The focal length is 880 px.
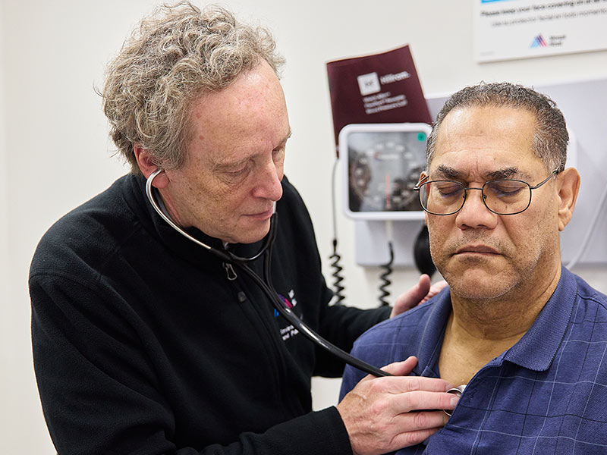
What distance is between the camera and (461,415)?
118 centimetres

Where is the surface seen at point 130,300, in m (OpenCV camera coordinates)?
(-0.25, 0.11, 1.32)

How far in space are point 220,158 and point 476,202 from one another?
1.15ft

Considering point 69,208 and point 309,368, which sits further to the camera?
point 69,208

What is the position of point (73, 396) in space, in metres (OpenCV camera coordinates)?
(-0.31, 0.23, 1.23)

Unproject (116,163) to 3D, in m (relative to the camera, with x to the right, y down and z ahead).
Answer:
(-0.48, -0.17, 2.31)

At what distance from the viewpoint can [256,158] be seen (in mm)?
1222

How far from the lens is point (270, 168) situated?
124 cm

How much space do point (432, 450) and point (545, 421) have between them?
162 millimetres

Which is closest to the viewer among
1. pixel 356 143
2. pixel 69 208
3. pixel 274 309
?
pixel 274 309

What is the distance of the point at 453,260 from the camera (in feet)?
3.85

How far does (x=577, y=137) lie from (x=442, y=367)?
27.0 inches

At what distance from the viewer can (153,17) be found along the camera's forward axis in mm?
1318

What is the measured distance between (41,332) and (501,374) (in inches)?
25.2

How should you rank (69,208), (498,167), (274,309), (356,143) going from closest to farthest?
(498,167), (274,309), (356,143), (69,208)

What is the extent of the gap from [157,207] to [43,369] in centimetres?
28

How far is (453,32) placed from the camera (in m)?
1.92

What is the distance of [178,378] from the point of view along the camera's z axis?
1329 millimetres

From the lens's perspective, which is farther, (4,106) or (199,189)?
(4,106)

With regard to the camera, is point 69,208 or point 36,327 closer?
point 36,327

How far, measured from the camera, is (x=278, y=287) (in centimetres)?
155

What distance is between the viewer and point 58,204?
7.81 ft

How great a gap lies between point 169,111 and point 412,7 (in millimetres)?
953
